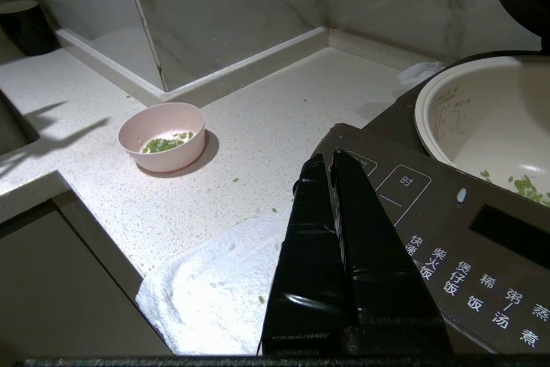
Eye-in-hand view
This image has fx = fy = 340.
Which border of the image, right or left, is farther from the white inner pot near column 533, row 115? Left
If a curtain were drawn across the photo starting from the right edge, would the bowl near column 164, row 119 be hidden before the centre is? No
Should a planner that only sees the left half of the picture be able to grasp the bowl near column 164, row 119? Yes
